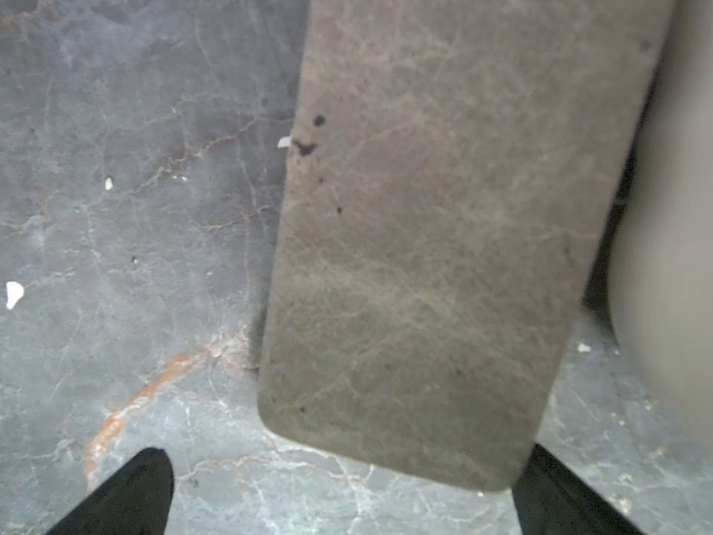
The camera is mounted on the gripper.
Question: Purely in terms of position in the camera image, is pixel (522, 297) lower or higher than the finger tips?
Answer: higher

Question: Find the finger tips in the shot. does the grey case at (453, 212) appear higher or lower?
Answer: higher

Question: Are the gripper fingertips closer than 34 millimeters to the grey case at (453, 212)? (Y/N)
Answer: N

